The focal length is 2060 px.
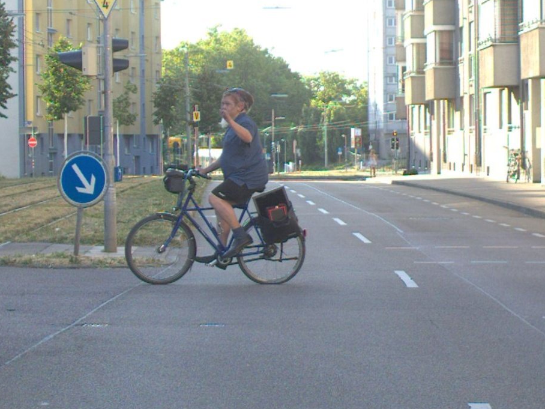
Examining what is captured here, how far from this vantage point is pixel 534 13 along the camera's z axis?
207ft

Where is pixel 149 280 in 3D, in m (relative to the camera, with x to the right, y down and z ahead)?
(-1.31, 0.80, 21.98)

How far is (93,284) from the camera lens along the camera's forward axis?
21.1 meters

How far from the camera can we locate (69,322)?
16.7m

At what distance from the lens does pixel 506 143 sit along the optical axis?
235 feet

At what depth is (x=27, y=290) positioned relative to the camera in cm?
2001

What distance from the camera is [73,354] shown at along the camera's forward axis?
46.2ft

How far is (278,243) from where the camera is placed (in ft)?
69.3

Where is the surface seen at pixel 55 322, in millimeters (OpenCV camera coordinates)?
(-1765, 955, 16733)

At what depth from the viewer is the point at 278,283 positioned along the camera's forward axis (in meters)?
21.4

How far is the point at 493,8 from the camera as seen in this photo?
74.3 metres
